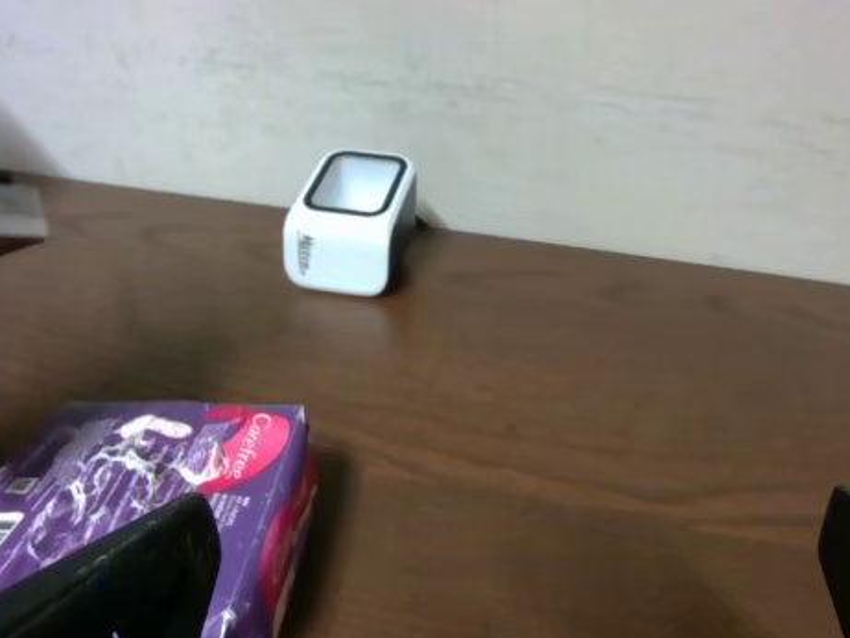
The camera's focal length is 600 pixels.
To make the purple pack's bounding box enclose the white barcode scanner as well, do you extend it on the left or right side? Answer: right
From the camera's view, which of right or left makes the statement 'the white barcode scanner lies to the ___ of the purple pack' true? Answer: right
